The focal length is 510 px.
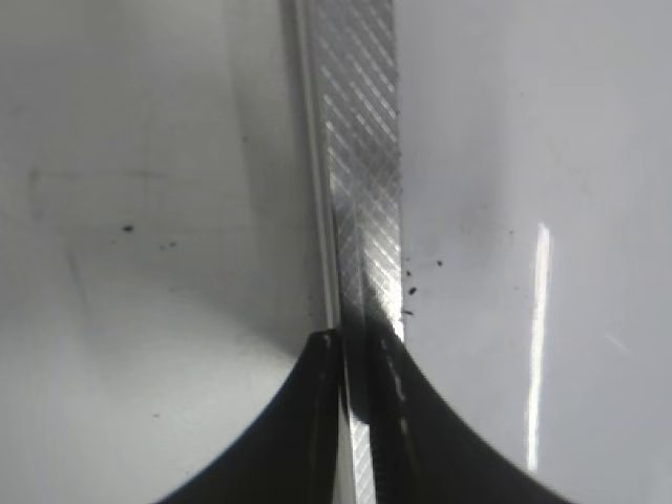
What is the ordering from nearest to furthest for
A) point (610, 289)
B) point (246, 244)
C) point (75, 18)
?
point (75, 18)
point (246, 244)
point (610, 289)

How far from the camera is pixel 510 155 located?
0.376ft

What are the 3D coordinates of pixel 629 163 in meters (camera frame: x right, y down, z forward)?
(0.070, -0.017, 0.124)

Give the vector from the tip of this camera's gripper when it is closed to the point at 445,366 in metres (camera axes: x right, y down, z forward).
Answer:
(0.025, -0.001, 0.013)

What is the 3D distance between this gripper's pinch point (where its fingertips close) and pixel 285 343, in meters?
0.018

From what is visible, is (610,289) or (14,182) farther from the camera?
(610,289)

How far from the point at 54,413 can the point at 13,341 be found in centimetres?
1.9

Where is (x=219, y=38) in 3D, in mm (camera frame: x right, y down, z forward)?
(-22, -37, 97)

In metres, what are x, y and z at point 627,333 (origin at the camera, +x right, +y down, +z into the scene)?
(0.081, 0.027, 0.145)

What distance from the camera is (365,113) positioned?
0.099 meters

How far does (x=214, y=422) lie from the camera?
12.4 centimetres

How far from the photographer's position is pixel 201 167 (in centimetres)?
10.4

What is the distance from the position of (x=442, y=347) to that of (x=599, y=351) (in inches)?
1.89

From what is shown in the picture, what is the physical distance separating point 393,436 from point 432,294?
0.047 meters

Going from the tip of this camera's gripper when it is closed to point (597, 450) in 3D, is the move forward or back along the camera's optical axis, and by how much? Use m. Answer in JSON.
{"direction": "forward", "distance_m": 0.038}

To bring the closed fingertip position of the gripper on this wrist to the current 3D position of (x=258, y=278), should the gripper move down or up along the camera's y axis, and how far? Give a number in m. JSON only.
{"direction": "up", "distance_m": 0.026}

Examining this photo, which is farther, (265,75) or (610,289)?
(610,289)

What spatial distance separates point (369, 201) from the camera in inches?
4.11

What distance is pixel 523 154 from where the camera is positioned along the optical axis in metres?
0.115

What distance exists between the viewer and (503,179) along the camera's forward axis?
117 millimetres

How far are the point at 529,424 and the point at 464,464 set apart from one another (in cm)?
8.7

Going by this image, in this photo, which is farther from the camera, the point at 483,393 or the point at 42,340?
the point at 483,393

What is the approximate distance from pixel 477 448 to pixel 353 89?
0.064 metres

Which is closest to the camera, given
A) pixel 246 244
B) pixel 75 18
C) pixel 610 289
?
pixel 75 18

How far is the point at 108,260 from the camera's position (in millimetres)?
106

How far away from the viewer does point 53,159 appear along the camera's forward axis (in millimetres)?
97
